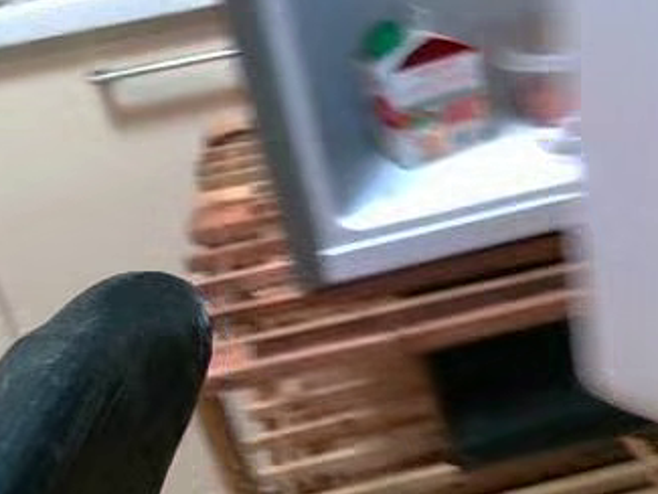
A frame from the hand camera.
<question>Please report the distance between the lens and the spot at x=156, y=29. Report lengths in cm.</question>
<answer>87.5</answer>
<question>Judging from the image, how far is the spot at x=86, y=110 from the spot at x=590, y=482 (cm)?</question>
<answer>63.7</answer>
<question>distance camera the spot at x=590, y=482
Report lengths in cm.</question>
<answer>59.1</answer>
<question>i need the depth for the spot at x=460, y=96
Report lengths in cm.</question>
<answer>57.3</answer>
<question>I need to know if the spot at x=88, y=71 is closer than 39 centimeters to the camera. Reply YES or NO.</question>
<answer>NO.</answer>
